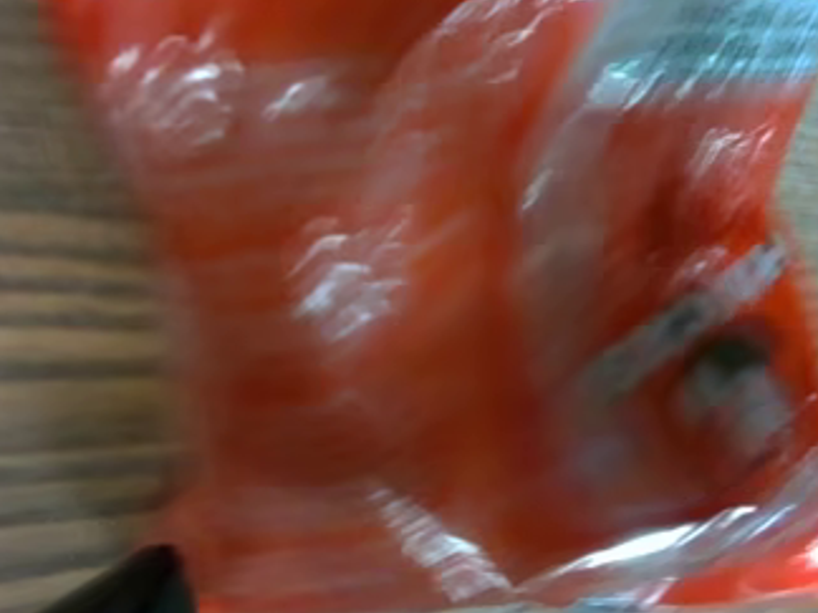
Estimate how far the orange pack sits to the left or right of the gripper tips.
1.0 centimeters to the left

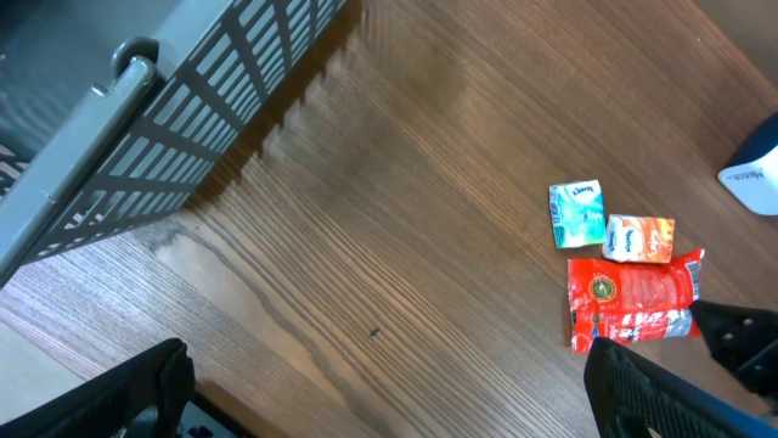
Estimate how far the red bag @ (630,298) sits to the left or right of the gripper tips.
27.4 centimeters to the right

